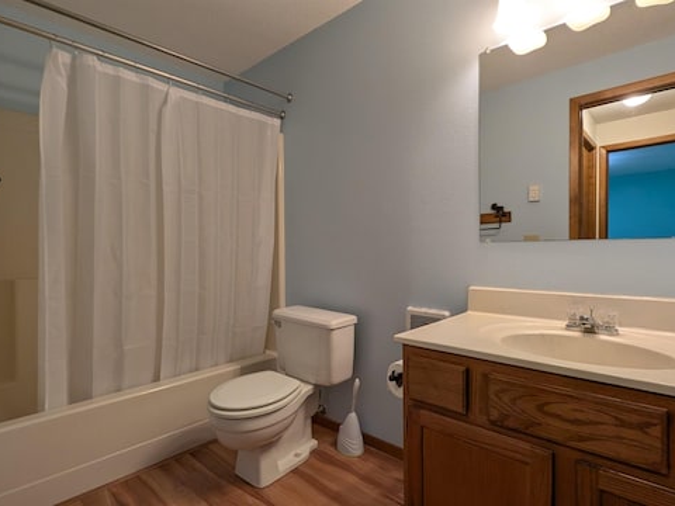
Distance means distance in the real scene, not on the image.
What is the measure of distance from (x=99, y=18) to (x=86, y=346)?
5.99ft

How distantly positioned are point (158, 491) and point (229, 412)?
20.6 inches

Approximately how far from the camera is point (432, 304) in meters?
1.63

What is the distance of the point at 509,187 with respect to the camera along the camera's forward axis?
1.40 meters

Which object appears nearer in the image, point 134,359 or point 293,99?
point 134,359

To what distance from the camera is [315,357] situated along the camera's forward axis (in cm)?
182

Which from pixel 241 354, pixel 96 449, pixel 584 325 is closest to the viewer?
pixel 584 325

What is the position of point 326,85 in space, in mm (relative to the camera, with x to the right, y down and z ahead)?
(-52, -977, 2067)

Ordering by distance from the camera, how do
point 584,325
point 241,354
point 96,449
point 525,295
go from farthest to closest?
point 241,354 → point 96,449 → point 525,295 → point 584,325

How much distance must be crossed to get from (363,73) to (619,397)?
5.84 ft

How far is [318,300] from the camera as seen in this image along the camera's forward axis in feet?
7.03

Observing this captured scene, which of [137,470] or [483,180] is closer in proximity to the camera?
[483,180]

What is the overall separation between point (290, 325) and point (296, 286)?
0.41m

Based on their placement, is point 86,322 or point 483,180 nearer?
point 483,180

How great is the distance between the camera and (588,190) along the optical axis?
1.22 metres

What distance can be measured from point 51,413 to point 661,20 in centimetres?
272

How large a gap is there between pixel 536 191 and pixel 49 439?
2.22 metres

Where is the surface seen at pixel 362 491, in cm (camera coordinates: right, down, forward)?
(11, 103, 153)

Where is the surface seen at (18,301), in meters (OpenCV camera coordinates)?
(-1.75, 0.27, 2.10)

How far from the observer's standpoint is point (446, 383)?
999mm

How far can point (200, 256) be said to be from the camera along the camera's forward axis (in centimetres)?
205

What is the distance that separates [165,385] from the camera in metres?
1.87

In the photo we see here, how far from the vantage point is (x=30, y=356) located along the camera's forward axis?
211cm
